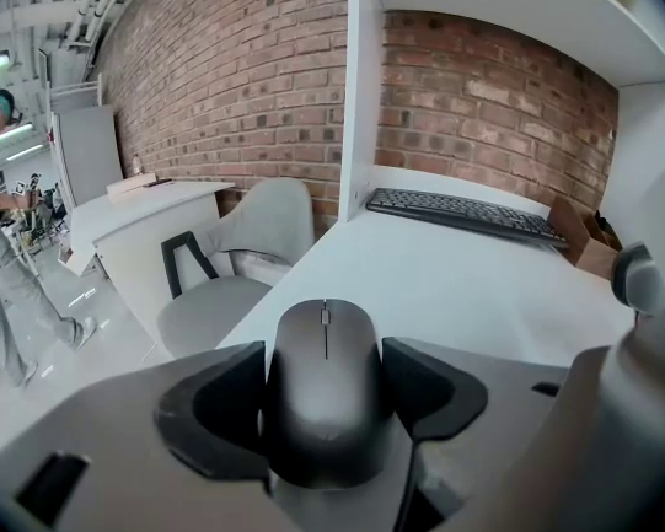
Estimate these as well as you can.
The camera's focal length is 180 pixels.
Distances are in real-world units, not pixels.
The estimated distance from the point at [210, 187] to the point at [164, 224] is 24.7 centimetres.
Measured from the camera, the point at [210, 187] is 61.8 centimetres away.
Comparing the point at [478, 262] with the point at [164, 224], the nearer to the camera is the point at [478, 262].
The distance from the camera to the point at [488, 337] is 13.0 centimetres.
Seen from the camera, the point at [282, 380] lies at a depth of 8.0 centimetres.
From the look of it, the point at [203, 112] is 55.0 centimetres from the camera.
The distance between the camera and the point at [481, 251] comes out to 25.0 centimetres.
